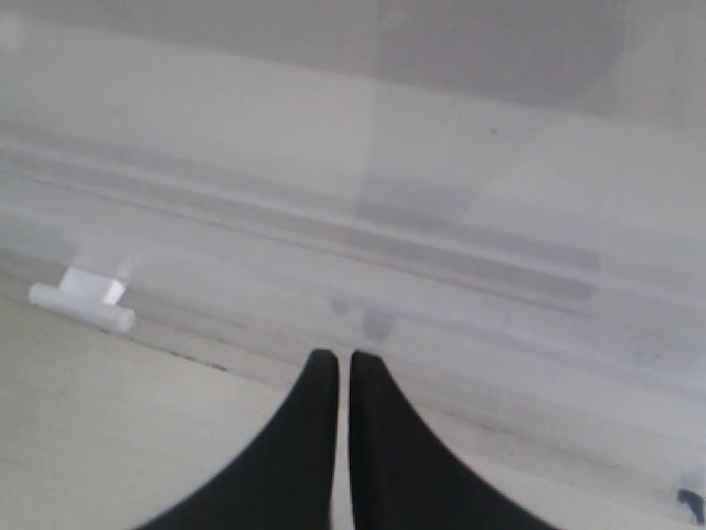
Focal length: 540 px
(1) Report the depth value at the point at (661, 441). In millimetres, please. Roughly is fine.
Solution: 147
(2) How do the point at (468, 457) and the point at (222, 330) compare, which is closer to the camera?
Solution: point at (468, 457)
(3) Who's closer to the camera, the point at (86, 468) or the point at (494, 505)?
Solution: point at (494, 505)
(4) Depth to the point at (617, 422), please. In millimetres, please. Roughly is fine.
Solution: 150
(5) Is the gap between the camera and the point at (134, 433) smaller than 400 mm? Write 1 for yes and 0 for no.
Solution: 1
(6) Give an estimate of the distance between the point at (134, 433) and the point at (617, 422). In millimetres, please. Roughly is fine.
Solution: 138
